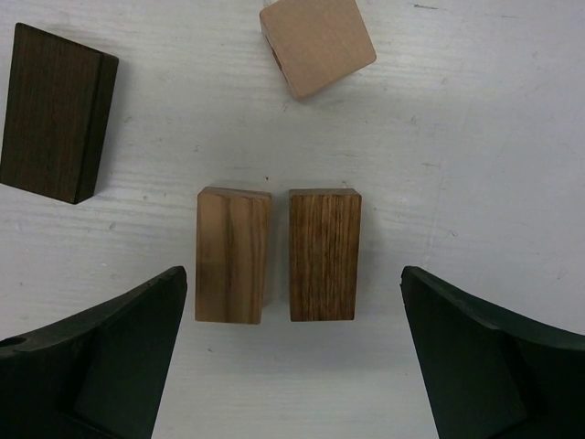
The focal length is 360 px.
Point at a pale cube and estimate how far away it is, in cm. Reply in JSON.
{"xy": [316, 47], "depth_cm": 11.6}
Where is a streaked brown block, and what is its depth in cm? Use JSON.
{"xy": [324, 255], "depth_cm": 15.3}
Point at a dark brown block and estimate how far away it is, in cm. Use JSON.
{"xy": [56, 112], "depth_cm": 13.0}
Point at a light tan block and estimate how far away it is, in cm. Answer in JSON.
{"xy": [232, 255], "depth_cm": 15.0}
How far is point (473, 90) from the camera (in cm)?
15.1
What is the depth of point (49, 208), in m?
0.15
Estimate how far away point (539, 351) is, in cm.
6.7
